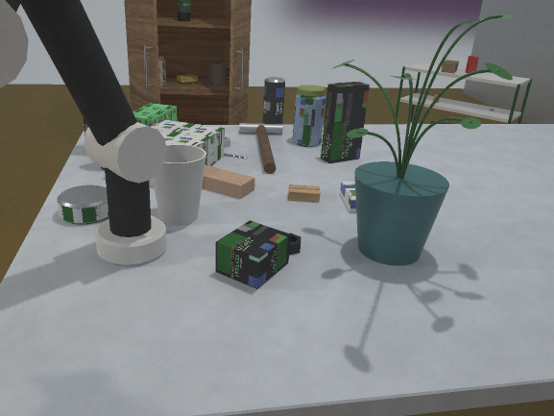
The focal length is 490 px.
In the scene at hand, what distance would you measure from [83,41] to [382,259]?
481 mm

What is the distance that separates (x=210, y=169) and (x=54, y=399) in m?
0.55

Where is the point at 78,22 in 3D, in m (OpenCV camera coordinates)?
(-0.212, -0.198, 0.514)

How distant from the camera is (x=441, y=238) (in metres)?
0.80

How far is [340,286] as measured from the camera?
65.6cm

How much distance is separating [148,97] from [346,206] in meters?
1.47

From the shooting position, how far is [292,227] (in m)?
0.80

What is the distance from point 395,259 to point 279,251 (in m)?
0.17

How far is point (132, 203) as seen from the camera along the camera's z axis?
2.134ft

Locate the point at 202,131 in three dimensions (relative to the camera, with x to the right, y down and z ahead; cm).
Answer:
(-15.8, -16.3, 103.3)

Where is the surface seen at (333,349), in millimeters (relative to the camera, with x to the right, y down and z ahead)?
(62, 155, 546)

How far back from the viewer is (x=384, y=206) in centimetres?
66.4

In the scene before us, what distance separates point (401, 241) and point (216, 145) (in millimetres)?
493

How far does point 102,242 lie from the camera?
66.0 centimetres

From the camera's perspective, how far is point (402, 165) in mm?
689

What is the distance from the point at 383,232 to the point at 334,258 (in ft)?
0.27

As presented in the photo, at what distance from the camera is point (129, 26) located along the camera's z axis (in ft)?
6.83

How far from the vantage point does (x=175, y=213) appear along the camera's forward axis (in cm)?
77.2
